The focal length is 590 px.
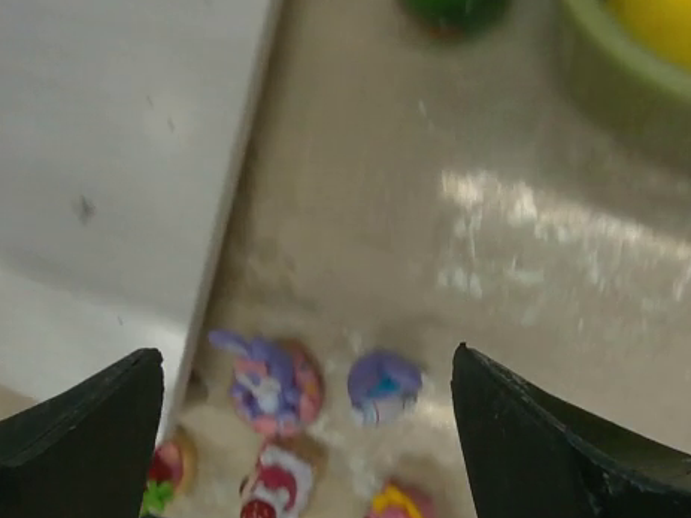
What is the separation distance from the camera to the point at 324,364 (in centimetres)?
38.8

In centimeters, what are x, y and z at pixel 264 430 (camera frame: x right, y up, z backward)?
(-5.3, -11.3, -37.9)

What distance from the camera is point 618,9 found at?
0.848 feet

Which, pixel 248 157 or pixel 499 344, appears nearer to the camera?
pixel 499 344

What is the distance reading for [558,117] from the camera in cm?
35.3

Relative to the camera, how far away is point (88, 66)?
357mm

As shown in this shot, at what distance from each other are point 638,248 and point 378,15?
8.28 inches

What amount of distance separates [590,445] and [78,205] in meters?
0.346

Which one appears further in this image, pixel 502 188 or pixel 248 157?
pixel 248 157

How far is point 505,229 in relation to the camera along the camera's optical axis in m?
0.360

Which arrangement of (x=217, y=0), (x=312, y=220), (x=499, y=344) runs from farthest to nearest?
(x=312, y=220)
(x=499, y=344)
(x=217, y=0)

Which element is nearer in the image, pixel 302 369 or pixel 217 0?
pixel 217 0

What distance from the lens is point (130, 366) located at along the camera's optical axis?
0.122 metres

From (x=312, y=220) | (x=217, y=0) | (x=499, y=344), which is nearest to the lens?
(x=217, y=0)

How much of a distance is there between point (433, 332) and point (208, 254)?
14.7 centimetres

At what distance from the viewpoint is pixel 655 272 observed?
13.38 inches

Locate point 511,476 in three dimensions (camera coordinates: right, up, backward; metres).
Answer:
(0.029, -0.038, -0.103)

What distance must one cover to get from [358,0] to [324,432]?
28.1 cm

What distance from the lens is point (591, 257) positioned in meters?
0.348

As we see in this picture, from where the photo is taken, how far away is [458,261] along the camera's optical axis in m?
0.367

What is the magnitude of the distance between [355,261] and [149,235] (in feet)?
0.425

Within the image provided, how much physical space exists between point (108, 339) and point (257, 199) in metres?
0.133

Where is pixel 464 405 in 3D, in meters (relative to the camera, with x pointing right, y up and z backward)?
(0.027, -0.033, -0.134)
